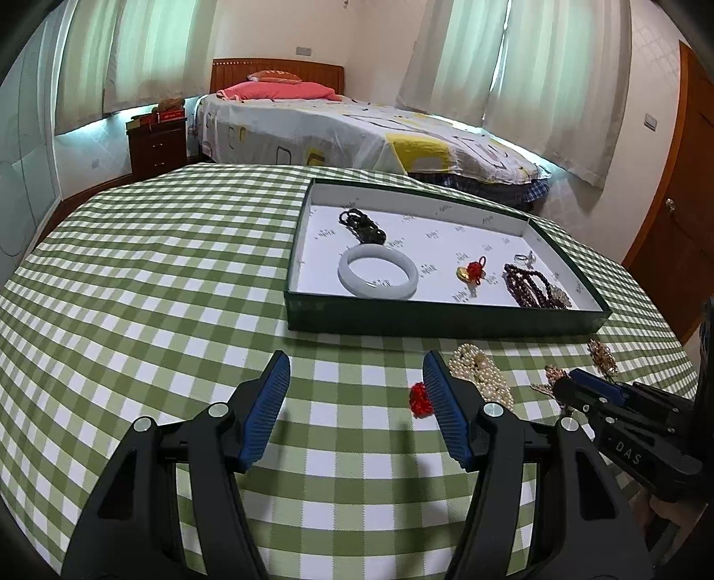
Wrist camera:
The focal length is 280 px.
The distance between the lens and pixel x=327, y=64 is 2105 millimeters.
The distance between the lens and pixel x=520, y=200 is 1228 millimeters.
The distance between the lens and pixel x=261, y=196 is 341 millimeters.
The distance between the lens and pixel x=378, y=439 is 133 millimeters.
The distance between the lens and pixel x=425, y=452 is 128 millimeters.
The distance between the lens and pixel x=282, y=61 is 1794 millimeters.
